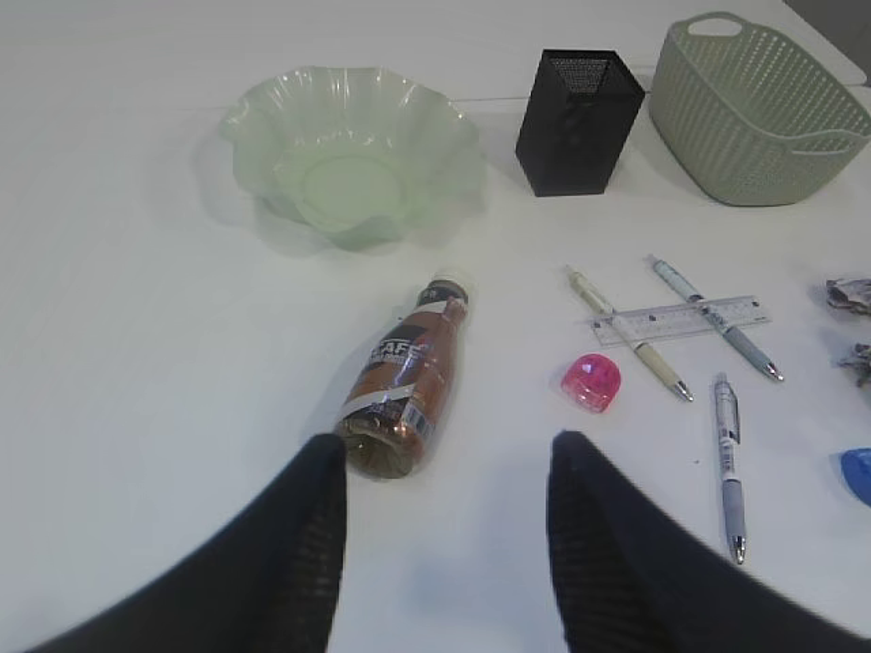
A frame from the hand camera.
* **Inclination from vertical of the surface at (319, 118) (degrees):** 31
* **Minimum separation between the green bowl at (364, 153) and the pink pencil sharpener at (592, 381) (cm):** 16.4
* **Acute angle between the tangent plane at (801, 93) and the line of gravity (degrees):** 8
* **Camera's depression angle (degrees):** 51
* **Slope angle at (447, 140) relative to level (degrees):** 57
